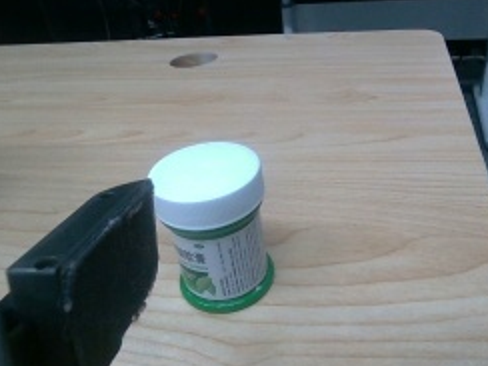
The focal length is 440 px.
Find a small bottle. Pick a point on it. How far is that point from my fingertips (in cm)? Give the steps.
Where the fingertips would meet: at (317, 211), depth ≈ 11.2 cm
Small bottle: at (205, 179), depth ≈ 15.1 cm
Forward = object depth - fingertip depth = 15.1 - 11.2 = 3.9 cm
Right of the fingertips ≈ -3.6 cm
Down from the fingertips ≈ -0.9 cm
Distance = √(forward² + right² + down²) = √(3.9² + (-3.6)² + (-0.9)²) = 5.4 cm
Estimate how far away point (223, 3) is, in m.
1.746
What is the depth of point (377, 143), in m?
0.271
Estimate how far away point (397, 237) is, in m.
0.197
